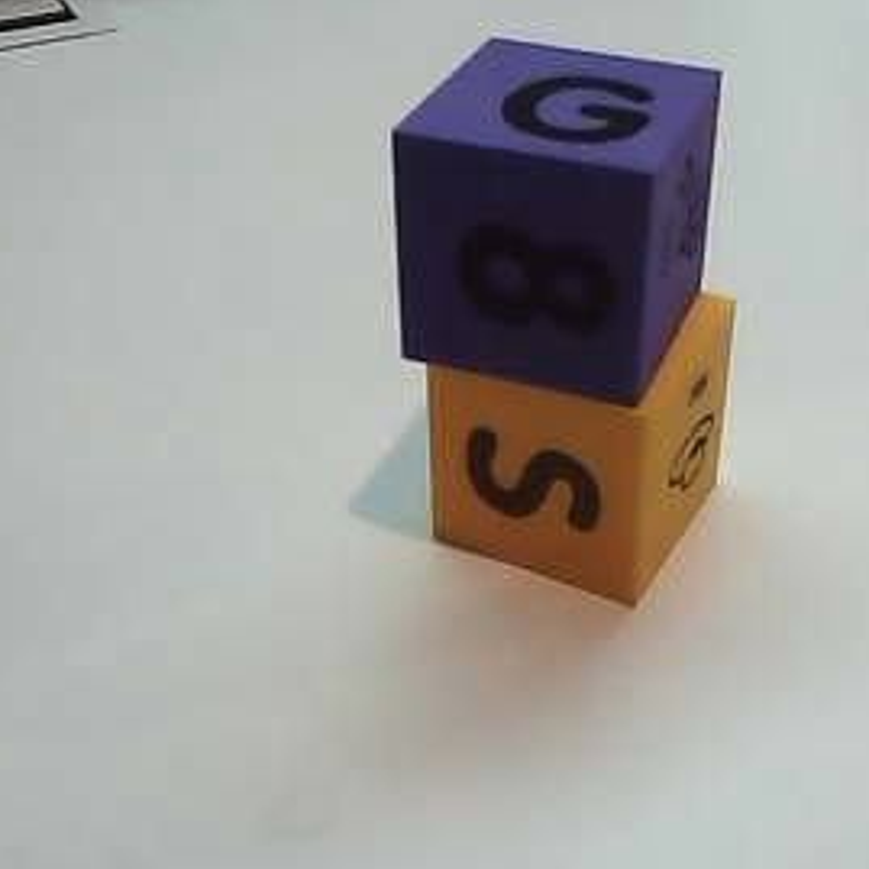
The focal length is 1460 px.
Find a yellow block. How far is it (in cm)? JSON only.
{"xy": [560, 486], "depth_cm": 30.6}
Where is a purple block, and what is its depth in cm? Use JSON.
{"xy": [554, 172], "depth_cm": 26.6}
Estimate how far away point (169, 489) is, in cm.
34.7
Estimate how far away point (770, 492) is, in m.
0.347
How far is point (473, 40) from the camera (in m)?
0.579
